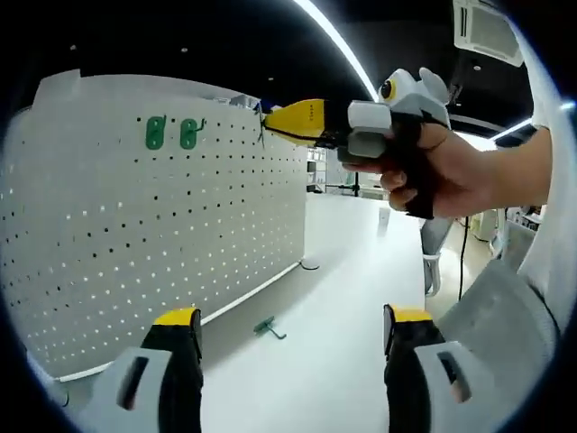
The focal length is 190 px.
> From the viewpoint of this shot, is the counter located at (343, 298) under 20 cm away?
no
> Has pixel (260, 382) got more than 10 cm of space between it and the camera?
yes
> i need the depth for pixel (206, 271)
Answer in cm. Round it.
29 cm
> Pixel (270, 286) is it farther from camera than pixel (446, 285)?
no
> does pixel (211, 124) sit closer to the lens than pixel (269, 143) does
yes
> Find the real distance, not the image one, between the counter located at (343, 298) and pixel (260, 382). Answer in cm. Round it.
25 cm
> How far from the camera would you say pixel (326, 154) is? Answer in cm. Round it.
466 cm
